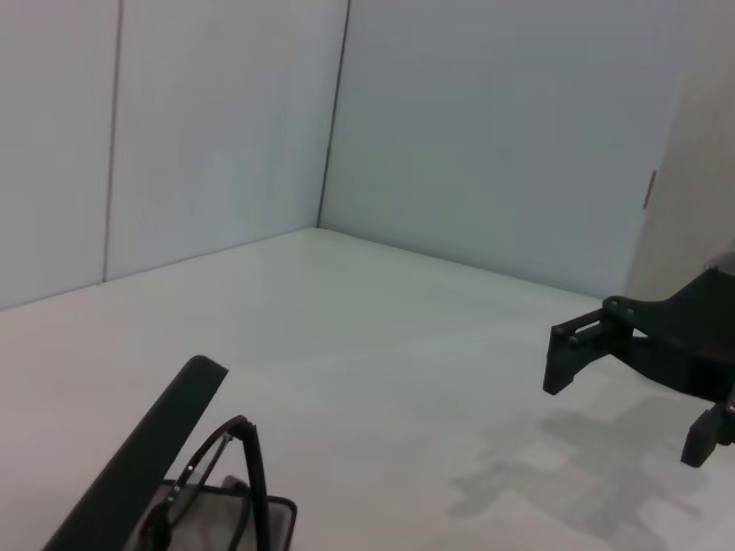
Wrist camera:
Along the camera's viewing axis, point (564, 200) is eighty-one centimetres out.
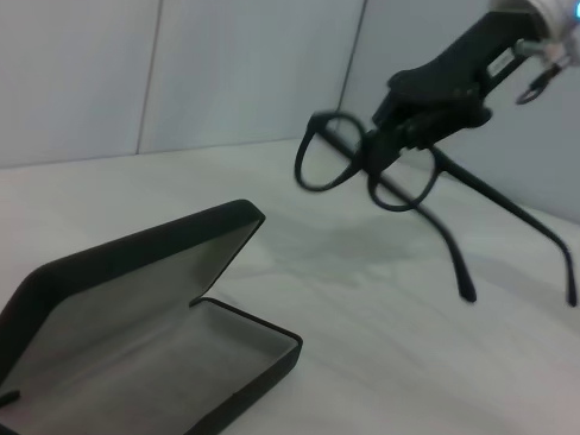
Along the camera's viewing axis, point (42, 176) is fifty-eight centimetres out.
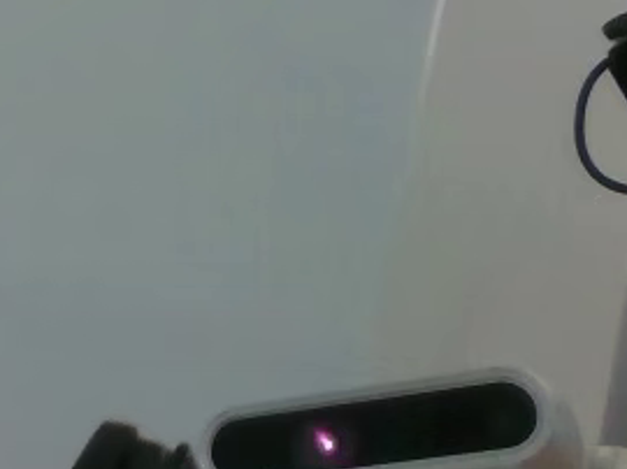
Along the camera's viewing axis, point (91, 168) is seventy-eight centimetres out.
